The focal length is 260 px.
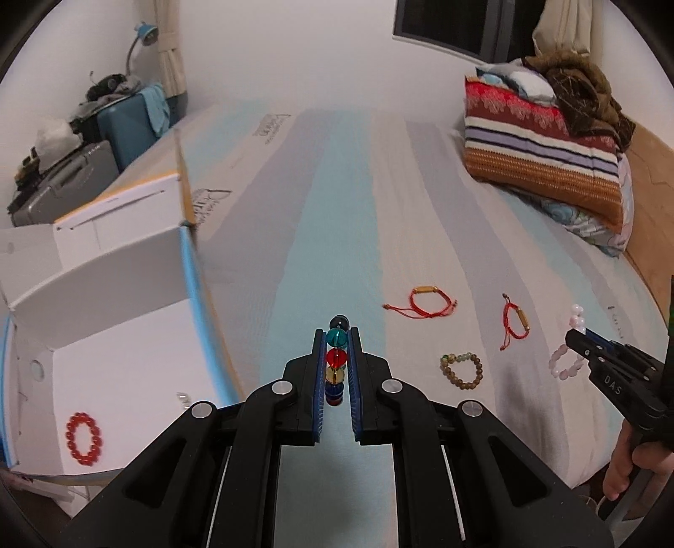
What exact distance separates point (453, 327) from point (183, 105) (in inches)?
57.30

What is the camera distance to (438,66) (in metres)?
0.78

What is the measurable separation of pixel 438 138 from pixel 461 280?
0.78 metres

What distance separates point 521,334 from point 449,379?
0.549ft

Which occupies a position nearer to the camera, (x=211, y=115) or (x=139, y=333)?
(x=139, y=333)

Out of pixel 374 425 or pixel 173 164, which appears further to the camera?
pixel 173 164

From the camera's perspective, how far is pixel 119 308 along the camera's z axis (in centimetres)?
26.3

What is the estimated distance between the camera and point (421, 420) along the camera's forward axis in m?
0.06

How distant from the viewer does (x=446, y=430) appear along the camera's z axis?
0.194 feet

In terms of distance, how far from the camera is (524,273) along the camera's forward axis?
433 mm

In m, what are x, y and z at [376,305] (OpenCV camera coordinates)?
(0.056, 0.039, 0.349)

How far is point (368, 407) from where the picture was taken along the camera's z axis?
6.9cm

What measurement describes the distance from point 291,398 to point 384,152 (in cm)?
82.8

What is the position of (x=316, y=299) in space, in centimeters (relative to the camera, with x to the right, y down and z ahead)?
(-2.4, 3.1, 34.9)

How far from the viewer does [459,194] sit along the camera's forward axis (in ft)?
2.10

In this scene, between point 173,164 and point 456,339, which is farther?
point 173,164

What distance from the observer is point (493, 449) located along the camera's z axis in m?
0.05

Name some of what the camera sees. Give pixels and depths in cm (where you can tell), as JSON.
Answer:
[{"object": "multicoloured bead bracelet", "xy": [336, 358]}, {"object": "blue suitcase", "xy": [131, 127]}, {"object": "red bead bracelet", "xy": [83, 439]}, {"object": "open white box", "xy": [127, 337], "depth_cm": 26.7}, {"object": "brown bead bracelet", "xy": [461, 371]}]
